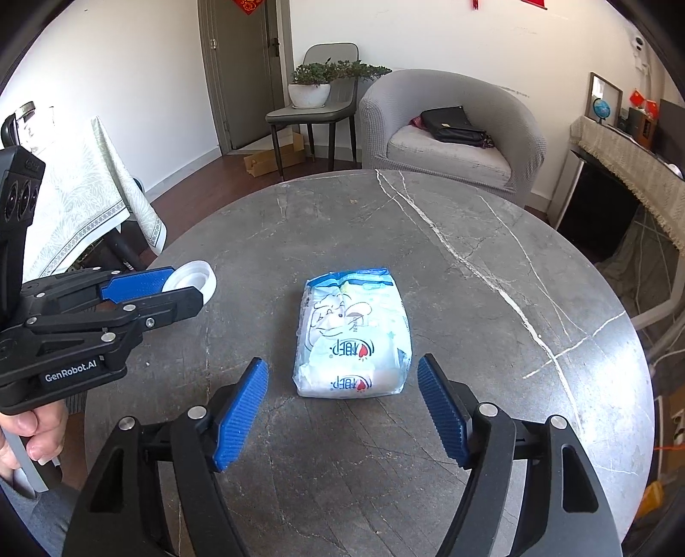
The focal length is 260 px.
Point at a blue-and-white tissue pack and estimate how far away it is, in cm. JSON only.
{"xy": [353, 334], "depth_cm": 12.9}
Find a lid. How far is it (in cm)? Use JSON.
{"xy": [193, 274], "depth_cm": 16.1}
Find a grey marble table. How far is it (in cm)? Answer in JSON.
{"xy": [428, 223], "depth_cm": 22.9}
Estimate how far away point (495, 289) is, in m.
0.17
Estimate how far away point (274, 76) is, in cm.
193.1
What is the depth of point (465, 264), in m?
0.19
